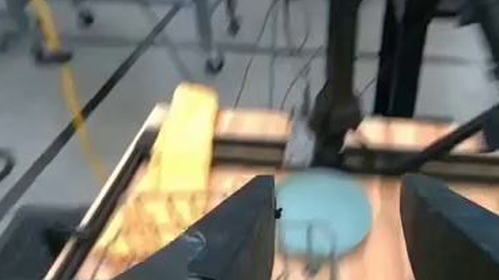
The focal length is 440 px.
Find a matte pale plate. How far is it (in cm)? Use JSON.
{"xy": [325, 205], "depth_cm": 78.6}
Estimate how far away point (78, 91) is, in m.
2.705
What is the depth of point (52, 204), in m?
1.917
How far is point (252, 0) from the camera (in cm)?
380.1
